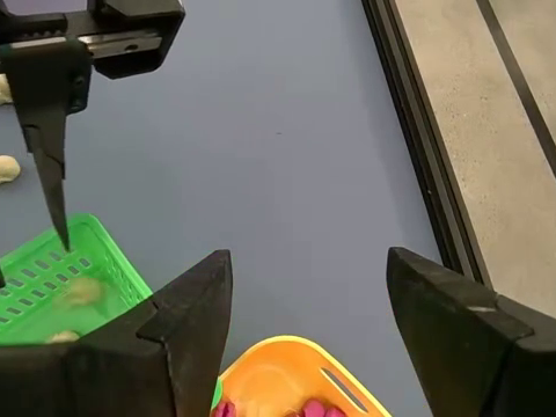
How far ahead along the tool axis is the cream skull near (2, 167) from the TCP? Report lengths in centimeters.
12.5

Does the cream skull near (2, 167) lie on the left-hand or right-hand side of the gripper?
left

